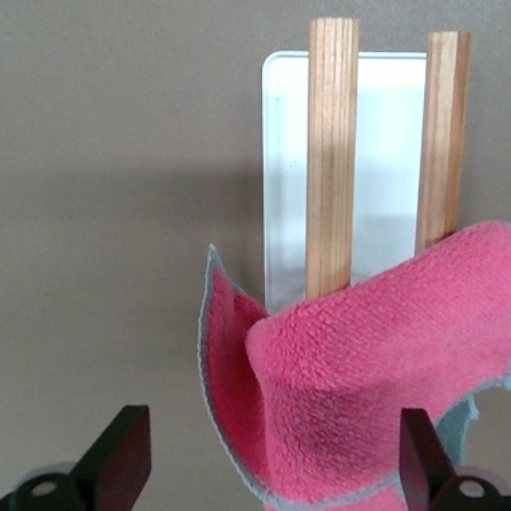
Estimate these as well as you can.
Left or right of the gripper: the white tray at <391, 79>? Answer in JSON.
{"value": "right"}
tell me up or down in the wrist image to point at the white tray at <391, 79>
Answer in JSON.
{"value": "up"}
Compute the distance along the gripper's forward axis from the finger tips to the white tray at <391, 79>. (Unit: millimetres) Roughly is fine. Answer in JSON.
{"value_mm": 118}
